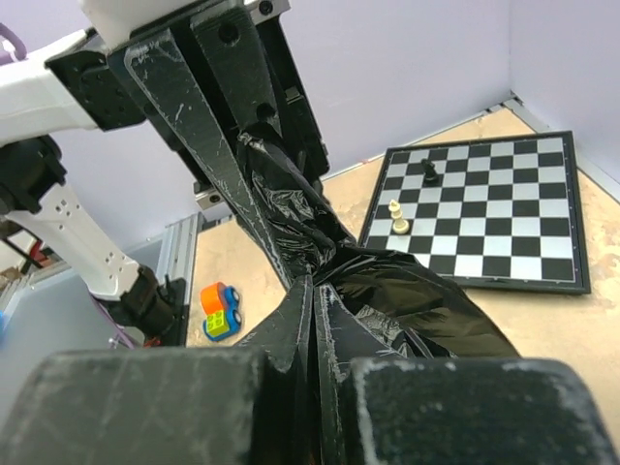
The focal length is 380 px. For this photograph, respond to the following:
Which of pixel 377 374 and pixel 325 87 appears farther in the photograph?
pixel 325 87

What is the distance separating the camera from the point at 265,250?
162mm

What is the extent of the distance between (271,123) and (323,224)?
0.047 m

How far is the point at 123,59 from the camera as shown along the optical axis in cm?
14.7

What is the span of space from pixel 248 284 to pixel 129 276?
200 mm

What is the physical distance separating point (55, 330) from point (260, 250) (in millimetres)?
489

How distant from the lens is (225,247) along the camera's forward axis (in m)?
0.791

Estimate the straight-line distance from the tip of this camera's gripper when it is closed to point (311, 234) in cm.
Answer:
2.0

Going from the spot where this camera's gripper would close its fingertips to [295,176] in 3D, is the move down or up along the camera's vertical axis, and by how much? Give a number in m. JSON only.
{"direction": "up", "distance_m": 0.043}

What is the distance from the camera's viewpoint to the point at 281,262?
0.157m

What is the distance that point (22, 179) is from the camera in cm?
40.5

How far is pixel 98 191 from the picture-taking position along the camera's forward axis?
2.685ft

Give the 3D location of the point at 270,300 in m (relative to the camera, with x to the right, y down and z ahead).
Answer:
(-0.080, 0.106, 0.648)

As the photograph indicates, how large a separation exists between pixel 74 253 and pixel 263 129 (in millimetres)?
460

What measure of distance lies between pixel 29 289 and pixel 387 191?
0.930 m

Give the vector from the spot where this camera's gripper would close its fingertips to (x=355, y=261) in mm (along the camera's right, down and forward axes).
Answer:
(17, -8, 12)

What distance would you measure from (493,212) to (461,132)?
0.817 ft

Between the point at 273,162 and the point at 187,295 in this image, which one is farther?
the point at 187,295

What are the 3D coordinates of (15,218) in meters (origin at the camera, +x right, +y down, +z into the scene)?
(-0.343, -0.023, 0.426)

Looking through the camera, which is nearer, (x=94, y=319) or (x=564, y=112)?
(x=564, y=112)

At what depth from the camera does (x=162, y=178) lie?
82.5 centimetres

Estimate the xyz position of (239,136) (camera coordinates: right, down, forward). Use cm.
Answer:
(-3.2, -4.2, 15.6)

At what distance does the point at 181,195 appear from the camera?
0.864 meters

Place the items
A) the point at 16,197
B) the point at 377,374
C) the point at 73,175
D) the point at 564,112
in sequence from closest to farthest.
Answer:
the point at 377,374
the point at 16,197
the point at 564,112
the point at 73,175

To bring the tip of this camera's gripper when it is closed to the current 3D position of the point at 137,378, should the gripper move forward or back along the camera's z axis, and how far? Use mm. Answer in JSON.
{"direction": "back", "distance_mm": 117}

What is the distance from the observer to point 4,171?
389 millimetres

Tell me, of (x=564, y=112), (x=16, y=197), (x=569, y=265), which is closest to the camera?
(x=16, y=197)
